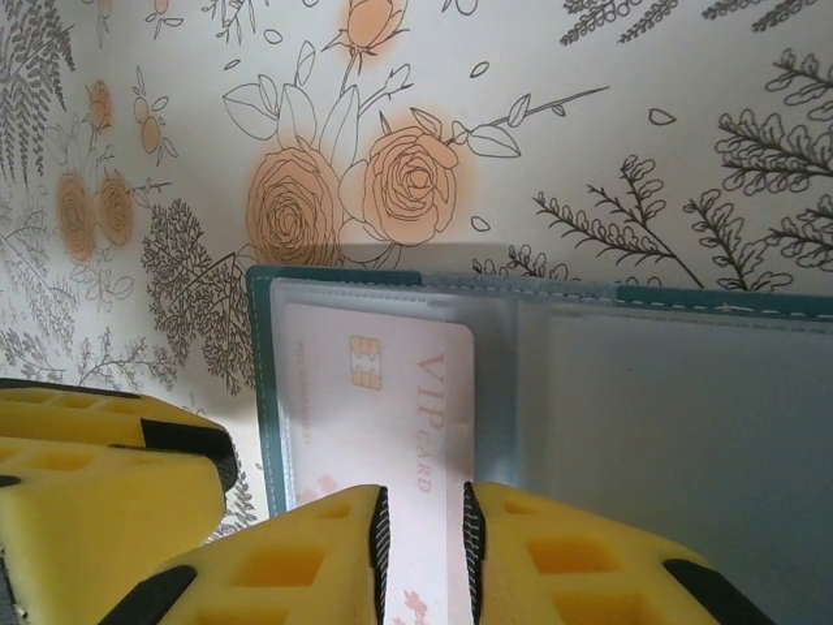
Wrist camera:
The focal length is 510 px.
What is the full left/right, up/down, forward/back move of the jaws toward the card holder at (667, 410)?
Answer:
3.7 centimetres right, 2.5 centimetres up, 0.6 centimetres back
